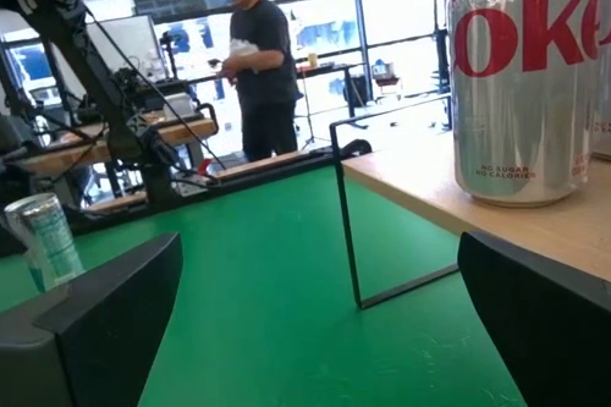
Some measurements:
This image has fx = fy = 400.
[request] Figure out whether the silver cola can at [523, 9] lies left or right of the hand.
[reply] right
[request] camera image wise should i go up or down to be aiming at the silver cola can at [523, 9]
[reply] up
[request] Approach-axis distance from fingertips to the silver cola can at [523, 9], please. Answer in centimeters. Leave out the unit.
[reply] 8.6
